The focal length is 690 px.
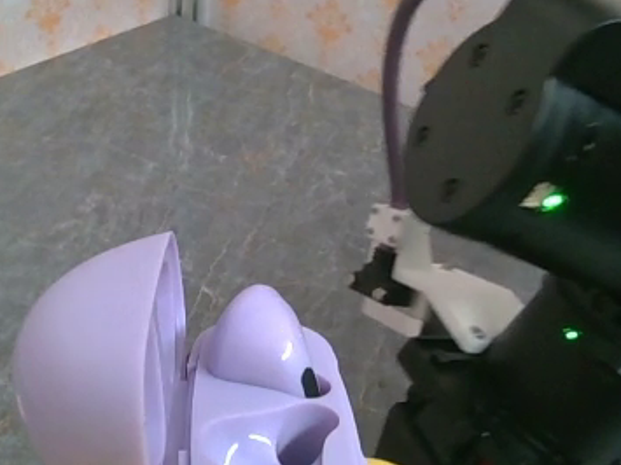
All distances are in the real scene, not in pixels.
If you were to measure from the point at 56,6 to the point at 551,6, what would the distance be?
0.663 metres

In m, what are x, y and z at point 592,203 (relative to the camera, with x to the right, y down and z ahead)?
(0.067, -0.007, 0.169)

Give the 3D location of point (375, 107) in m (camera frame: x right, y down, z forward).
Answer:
(0.064, -0.127, 0.711)

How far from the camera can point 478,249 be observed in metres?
0.543

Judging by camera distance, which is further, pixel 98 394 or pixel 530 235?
pixel 530 235

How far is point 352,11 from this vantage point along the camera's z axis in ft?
2.547

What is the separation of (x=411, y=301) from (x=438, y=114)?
10.8 centimetres

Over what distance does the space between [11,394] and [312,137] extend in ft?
1.206

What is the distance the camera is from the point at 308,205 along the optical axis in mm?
556

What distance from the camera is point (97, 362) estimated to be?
2.46 inches

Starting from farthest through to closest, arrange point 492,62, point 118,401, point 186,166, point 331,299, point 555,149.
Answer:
point 186,166 → point 331,299 → point 492,62 → point 555,149 → point 118,401

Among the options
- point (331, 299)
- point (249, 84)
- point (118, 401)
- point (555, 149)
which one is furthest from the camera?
point (249, 84)

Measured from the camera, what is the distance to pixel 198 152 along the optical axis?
23.40 inches

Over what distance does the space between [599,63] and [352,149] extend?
484 millimetres

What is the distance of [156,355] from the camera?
7.1cm

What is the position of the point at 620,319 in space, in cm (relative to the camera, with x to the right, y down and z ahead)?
(9.4, 2.6, 21.5)

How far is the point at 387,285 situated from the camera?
0.966 ft

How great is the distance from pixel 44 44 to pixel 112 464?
74.5 centimetres

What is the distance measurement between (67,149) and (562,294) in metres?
0.455

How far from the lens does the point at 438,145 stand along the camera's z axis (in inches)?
7.54

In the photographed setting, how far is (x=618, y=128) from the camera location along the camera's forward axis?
16.5cm

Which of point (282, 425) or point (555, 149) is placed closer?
point (282, 425)

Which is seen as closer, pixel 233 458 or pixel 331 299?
pixel 233 458
